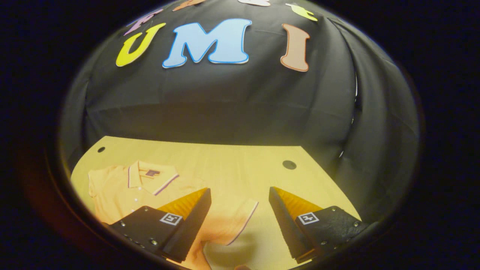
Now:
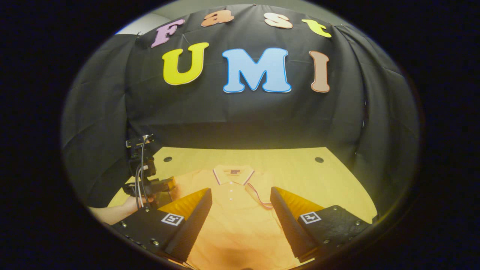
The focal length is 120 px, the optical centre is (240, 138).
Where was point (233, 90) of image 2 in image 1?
[172, 64]
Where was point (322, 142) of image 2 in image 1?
[296, 139]
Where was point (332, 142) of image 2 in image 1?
[309, 140]
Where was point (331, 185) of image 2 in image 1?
hidden
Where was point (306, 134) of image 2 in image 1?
[270, 125]
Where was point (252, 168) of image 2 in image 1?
[176, 171]
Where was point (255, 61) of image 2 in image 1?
[207, 32]
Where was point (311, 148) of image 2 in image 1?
[279, 146]
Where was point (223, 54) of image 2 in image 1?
[175, 30]
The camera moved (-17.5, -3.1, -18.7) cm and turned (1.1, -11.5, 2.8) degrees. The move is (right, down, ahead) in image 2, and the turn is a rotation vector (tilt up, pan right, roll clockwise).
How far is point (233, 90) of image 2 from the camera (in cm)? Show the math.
In image 1: (172, 64)
Lens distortion: too large to triangulate
Depth ≈ 56.8 cm
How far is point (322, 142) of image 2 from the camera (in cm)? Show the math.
In image 1: (296, 139)
Lens distortion: too large to triangulate
Depth ≈ 64.5 cm
